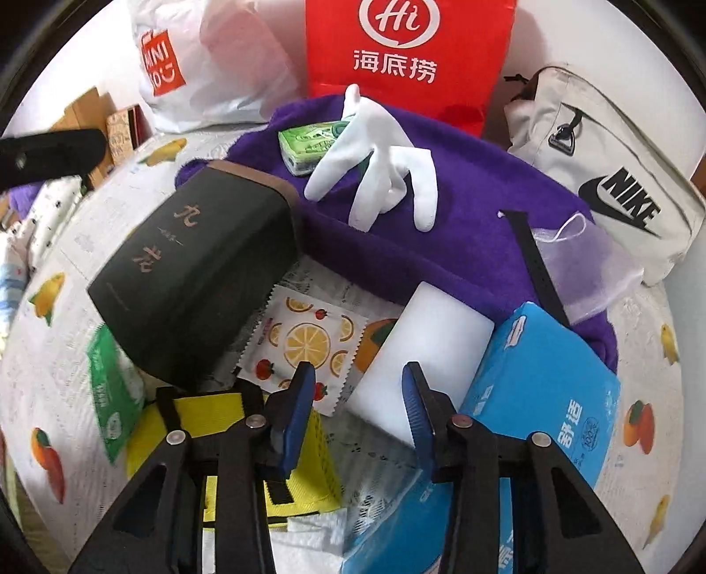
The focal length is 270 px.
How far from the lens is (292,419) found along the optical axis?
3.05 inches

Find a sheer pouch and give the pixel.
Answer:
(587,265)

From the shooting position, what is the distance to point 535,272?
7.42 inches

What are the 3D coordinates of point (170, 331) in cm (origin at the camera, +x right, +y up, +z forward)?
(-8.3, -1.4, 9.8)

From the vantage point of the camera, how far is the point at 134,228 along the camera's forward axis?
0.195 metres

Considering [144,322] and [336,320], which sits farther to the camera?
[336,320]

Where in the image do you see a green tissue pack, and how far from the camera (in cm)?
(309, 141), 21.3 cm

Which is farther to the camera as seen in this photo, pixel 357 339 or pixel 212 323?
pixel 357 339

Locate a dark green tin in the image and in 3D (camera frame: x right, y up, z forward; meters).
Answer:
[194, 274], at (-0.073, 0.012, 0.105)

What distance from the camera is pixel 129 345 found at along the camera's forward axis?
0.086 meters

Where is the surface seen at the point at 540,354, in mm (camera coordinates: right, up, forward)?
(82, -24, 101)

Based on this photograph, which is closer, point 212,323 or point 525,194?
point 212,323

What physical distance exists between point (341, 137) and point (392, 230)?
0.263 feet

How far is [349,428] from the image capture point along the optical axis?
13.6cm

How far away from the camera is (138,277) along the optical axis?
0.327 feet

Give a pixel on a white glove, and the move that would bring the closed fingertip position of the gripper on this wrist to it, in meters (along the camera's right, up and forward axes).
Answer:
(380, 150), offset (0.015, 0.148, 0.051)

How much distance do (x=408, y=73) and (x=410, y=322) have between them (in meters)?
0.274

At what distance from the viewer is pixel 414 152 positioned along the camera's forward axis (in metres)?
0.194

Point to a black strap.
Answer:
(534, 261)

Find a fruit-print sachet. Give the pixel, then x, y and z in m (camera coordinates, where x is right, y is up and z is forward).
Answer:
(305, 345), at (-0.031, -0.026, 0.154)

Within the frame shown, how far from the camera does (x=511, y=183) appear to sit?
24.0 centimetres

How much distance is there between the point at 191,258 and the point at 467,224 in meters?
0.202

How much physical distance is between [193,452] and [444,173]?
28.7 centimetres
